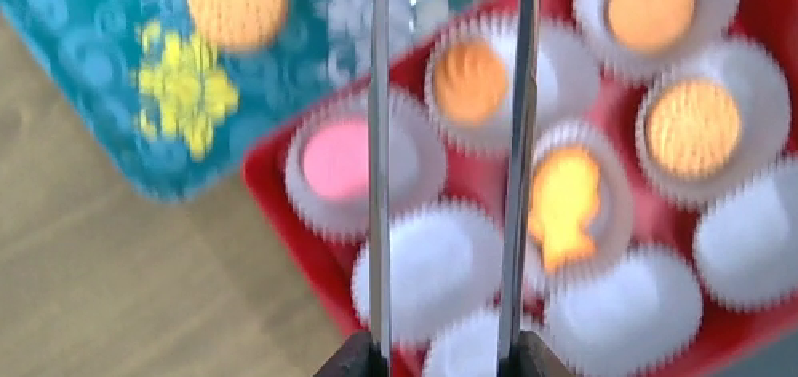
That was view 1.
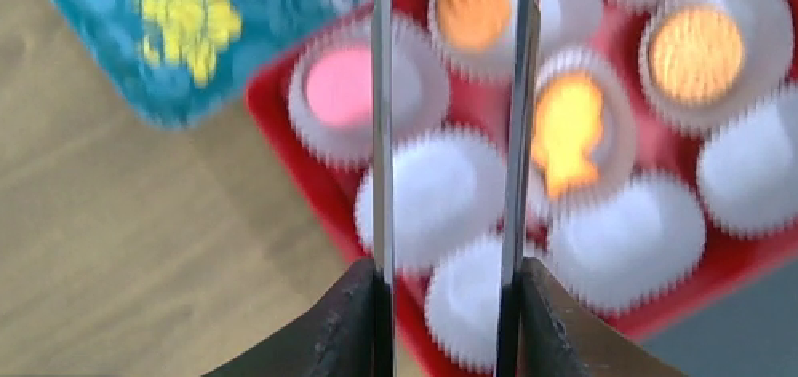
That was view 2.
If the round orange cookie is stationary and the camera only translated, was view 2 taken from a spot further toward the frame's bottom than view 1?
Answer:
yes
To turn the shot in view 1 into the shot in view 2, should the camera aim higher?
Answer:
no
